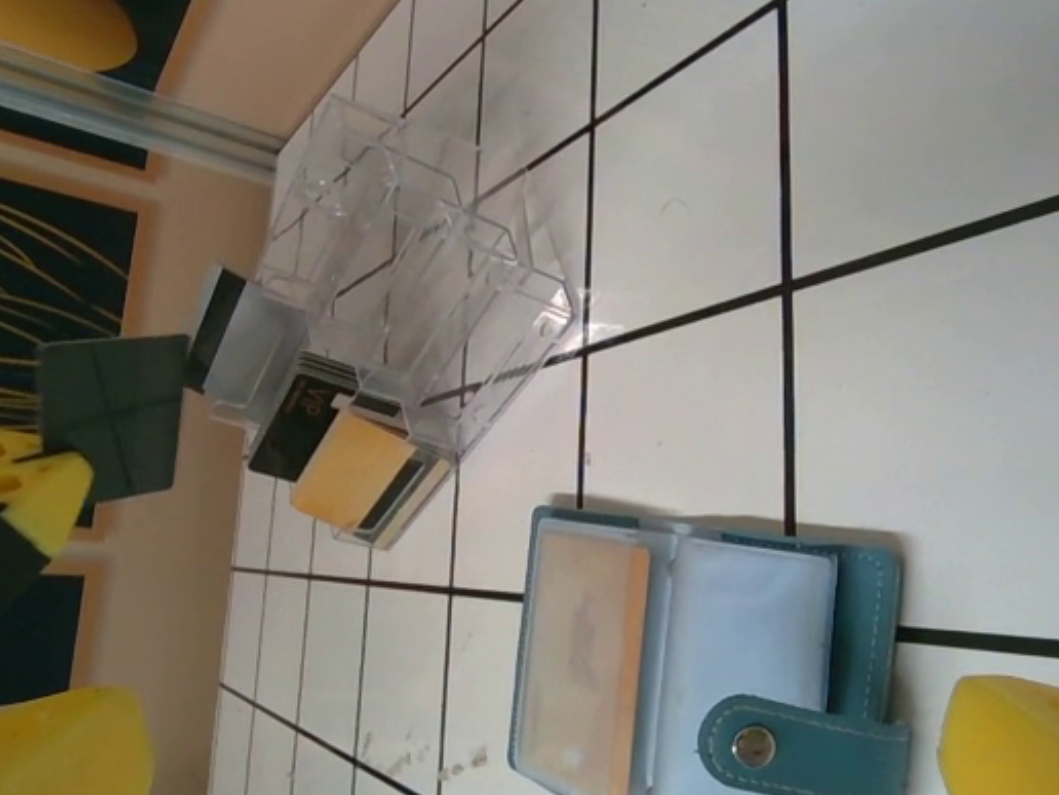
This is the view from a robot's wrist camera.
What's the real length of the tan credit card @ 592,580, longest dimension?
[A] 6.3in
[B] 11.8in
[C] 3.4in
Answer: C
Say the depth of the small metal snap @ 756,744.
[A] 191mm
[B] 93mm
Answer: A
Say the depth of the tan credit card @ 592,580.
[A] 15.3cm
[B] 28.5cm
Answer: B
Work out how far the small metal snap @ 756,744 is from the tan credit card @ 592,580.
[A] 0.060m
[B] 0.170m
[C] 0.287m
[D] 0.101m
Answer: D
